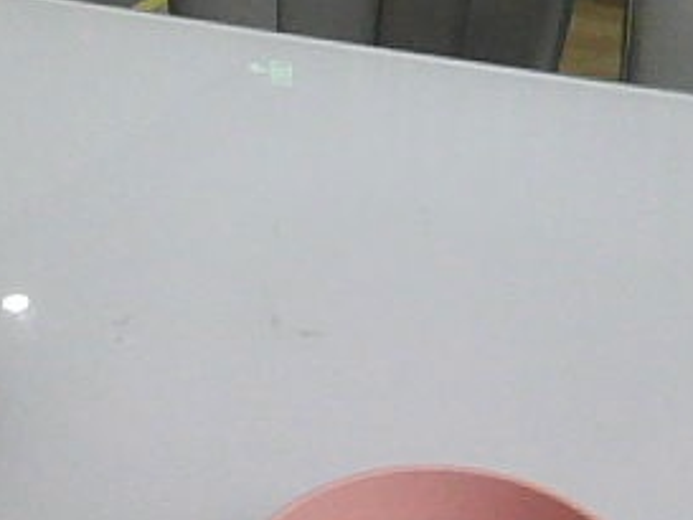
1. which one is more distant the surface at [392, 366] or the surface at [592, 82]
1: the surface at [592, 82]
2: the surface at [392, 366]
1: the surface at [592, 82]
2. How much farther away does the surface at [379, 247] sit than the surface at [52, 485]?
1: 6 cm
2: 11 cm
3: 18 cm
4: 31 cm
3: 18 cm
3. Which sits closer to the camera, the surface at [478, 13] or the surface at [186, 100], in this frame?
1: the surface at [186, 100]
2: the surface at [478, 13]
1: the surface at [186, 100]
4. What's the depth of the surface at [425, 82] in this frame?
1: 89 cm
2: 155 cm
1: 89 cm
